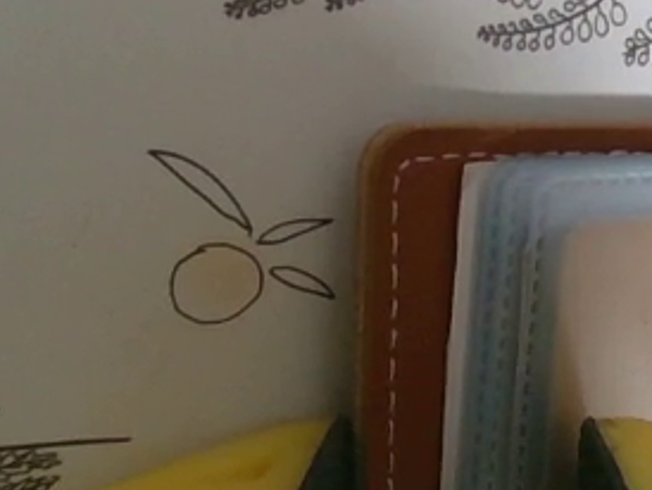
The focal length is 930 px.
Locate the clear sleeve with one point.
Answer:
(631, 310)

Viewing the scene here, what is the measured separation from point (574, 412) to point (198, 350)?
38 mm

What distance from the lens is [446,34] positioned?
90 mm

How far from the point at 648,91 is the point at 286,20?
0.043m

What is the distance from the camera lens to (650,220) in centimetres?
9.2

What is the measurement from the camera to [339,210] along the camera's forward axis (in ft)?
0.300

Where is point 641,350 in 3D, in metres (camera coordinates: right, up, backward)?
(0.033, -0.011, -0.095)

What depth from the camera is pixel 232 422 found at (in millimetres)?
94

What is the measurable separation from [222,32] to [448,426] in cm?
4.3

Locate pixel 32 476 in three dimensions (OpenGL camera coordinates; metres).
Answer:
(-0.025, -0.020, -0.089)

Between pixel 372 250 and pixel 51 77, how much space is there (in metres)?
0.032

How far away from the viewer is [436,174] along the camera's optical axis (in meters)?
0.087

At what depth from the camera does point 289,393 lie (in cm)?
9.5

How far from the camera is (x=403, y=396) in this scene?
0.299ft

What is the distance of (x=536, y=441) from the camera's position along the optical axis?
9.5cm
